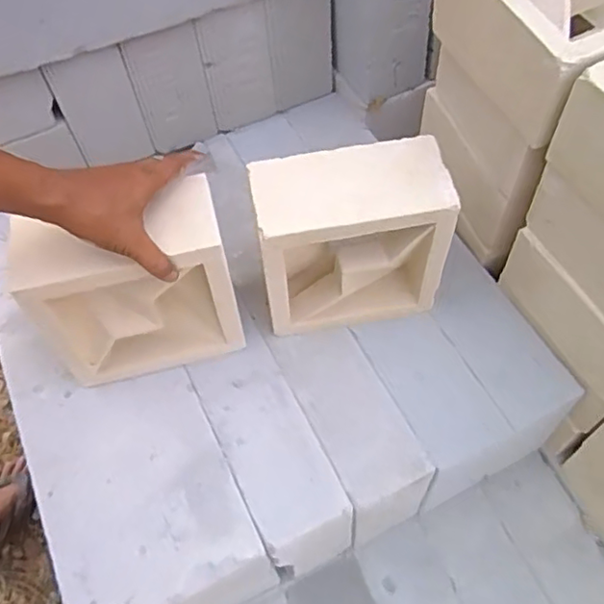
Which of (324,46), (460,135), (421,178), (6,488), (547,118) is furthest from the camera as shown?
(6,488)

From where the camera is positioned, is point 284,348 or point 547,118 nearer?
point 547,118

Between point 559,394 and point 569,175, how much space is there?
245mm

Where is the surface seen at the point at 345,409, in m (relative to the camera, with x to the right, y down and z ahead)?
(0.049, 0.119, 0.677)

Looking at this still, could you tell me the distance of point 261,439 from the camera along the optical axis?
0.66 meters

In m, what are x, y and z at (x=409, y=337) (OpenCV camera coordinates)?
(0.128, 0.042, 0.724)

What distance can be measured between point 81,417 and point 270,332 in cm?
23.7

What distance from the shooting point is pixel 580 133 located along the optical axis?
1.662 feet

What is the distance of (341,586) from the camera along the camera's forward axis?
2.492 feet

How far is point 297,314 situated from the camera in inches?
28.17

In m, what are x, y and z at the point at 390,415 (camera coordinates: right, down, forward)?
(0.097, 0.125, 0.671)

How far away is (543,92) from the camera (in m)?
0.53

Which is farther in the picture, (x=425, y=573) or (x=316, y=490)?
(x=425, y=573)

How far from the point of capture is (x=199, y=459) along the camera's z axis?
2.149ft

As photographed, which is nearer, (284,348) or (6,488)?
(284,348)

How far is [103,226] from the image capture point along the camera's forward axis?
1.647 feet

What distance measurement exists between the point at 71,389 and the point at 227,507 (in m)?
0.23

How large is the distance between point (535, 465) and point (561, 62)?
53.4cm

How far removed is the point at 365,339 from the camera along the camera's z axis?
0.73m

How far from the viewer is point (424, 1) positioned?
2.643ft

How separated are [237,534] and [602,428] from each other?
41.0 cm

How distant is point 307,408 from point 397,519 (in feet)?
0.75

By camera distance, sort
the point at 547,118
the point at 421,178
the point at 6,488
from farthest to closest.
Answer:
the point at 6,488
the point at 421,178
the point at 547,118
